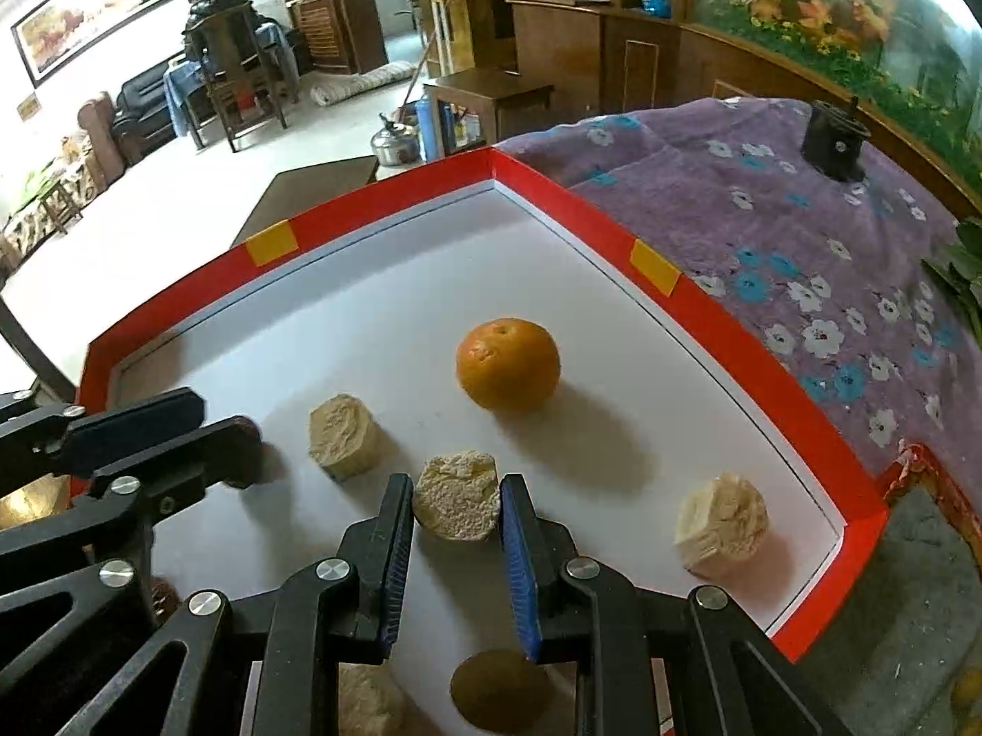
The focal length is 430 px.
Q1. If the image were rotated 180 degrees, which side of the orange seen at (507, 361) would the pale fruit chunk seen at (722, 521) be on, left or right?
A1. Left.

Q2. Along the camera's left-right direction, which way would the pale fruit chunk seen at (722, 521) have to move to get farther from the orange seen at (507, 361): right or left?
A2. Right.

Q3. Compared with the pale fruit chunk seen at (722, 521), does the orange seen at (507, 361) have more room between it and the photo's top edge?
A3. No.

